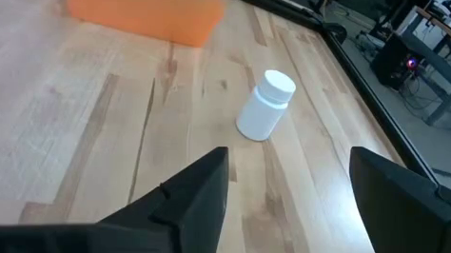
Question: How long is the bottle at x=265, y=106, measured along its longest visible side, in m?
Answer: 0.077 meters.

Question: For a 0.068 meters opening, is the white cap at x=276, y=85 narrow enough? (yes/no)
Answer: Yes.

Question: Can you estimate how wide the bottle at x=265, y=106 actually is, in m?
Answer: 0.036 meters.

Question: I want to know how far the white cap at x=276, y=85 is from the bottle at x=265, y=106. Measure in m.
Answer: 0.025 meters.

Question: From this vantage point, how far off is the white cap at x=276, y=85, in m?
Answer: 0.301 meters.

